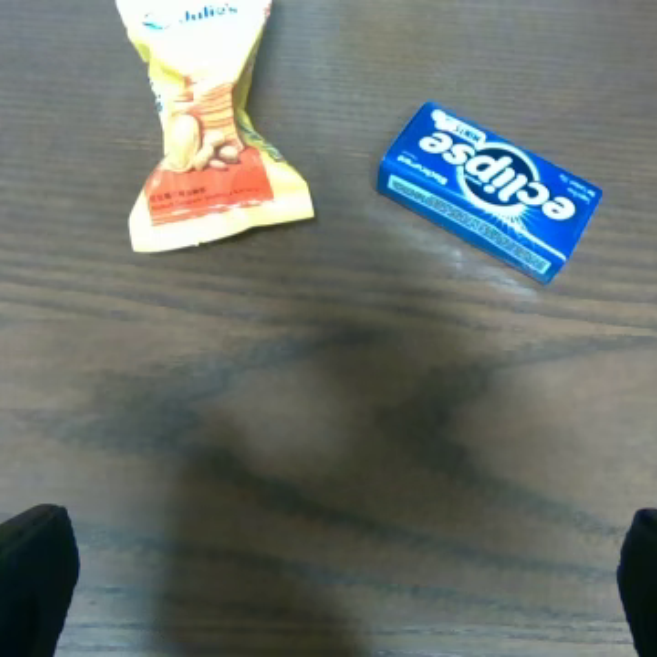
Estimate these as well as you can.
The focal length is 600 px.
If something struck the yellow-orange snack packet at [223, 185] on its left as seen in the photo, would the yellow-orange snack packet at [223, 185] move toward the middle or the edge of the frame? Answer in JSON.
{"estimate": "the middle"}
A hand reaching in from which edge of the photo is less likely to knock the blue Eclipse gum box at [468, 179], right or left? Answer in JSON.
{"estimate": "left"}
